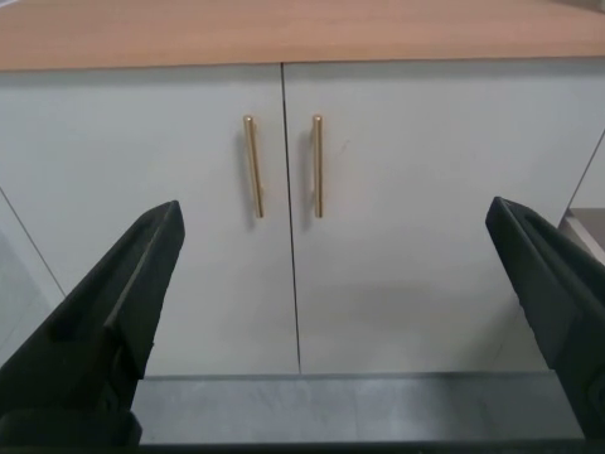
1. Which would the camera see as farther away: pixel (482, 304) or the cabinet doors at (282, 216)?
pixel (482, 304)
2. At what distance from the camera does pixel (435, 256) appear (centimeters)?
approximately 65.0cm
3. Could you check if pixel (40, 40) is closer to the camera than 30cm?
no
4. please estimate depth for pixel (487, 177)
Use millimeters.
approximately 552mm
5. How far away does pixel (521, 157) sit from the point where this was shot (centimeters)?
approximately 53.2cm
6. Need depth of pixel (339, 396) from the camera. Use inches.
approximately 37.4in
